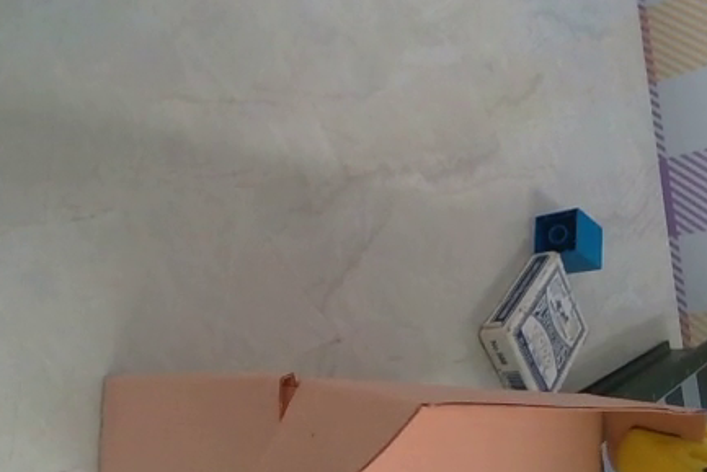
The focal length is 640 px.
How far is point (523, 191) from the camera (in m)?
0.44
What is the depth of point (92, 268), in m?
0.22
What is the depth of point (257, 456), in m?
0.15
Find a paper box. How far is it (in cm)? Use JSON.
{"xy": [348, 448], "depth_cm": 13.5}
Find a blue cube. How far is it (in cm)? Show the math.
Pixel: (570, 232)
Endpoints: (534, 240), (601, 240)
Apparent span = 601 - 534 = 67 px
Real span ≈ 4.5 cm
Distance = focal length * real span / apparent span = 640 * 4.5 / 67 = 43.0 cm
